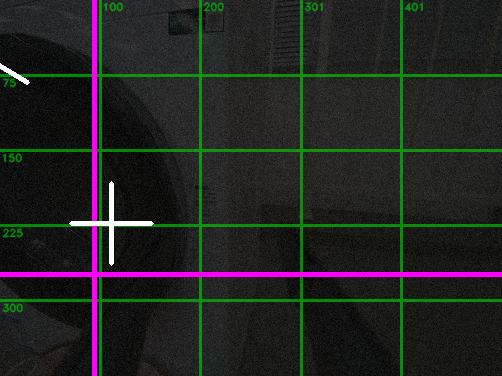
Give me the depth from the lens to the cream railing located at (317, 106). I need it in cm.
111.1 cm.

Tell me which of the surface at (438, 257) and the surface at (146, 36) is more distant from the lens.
The surface at (438, 257).

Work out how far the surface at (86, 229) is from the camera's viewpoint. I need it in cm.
45.5 cm.

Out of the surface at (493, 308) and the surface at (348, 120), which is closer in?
The surface at (493, 308).

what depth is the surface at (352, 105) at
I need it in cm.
121.3 cm.

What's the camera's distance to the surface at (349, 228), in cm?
119.4 cm.

